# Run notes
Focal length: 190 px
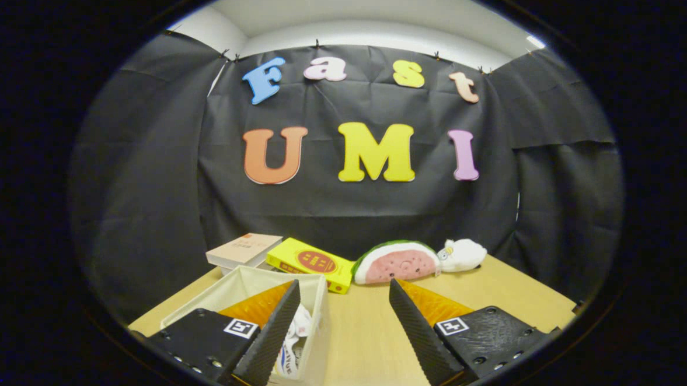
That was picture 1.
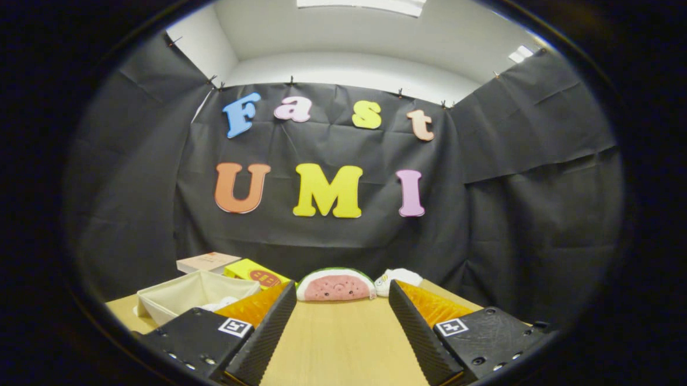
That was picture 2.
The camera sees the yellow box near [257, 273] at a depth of 60.4 centimeters.
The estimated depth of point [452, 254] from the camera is 91.9 centimeters.
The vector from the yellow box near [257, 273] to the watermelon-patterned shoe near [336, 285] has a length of 31.1 centimeters.
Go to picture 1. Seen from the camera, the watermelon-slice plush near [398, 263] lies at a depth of 50.8 centimeters.
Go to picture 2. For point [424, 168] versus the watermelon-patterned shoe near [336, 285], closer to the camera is the watermelon-patterned shoe near [336, 285].
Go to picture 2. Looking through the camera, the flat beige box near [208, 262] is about 54.2 centimeters away.
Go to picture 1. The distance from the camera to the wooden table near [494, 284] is 37.8 centimeters.
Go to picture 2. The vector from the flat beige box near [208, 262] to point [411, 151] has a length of 125.2 centimeters.
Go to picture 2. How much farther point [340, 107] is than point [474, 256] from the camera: 25.4 centimeters.
